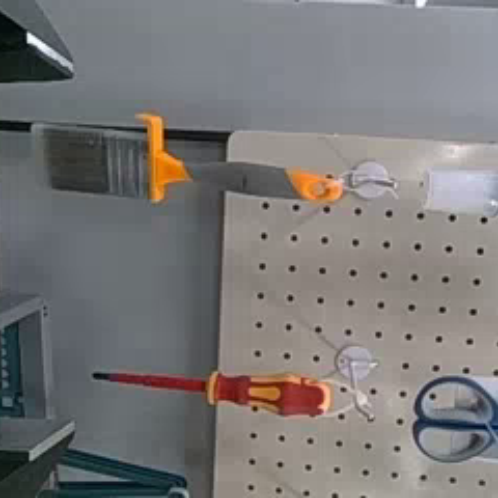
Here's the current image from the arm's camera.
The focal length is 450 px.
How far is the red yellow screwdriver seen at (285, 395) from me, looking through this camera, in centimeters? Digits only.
35.4
